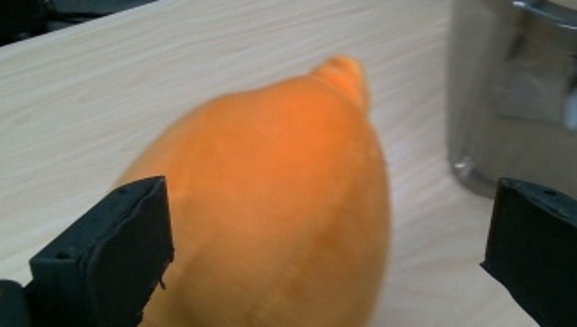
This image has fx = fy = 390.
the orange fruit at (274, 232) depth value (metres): 0.108
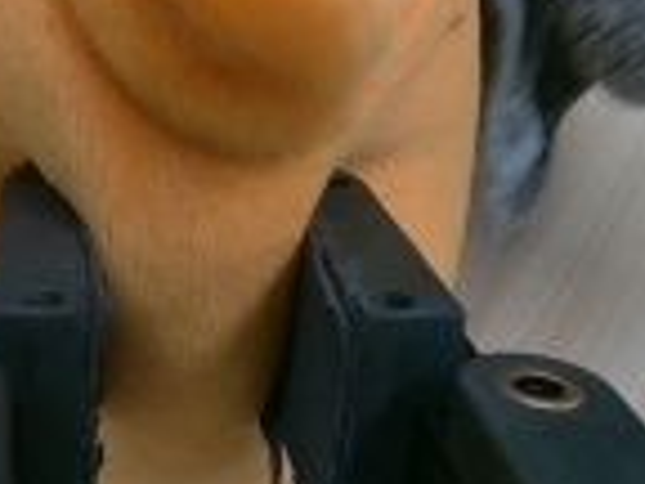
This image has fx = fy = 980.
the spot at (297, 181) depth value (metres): 0.092
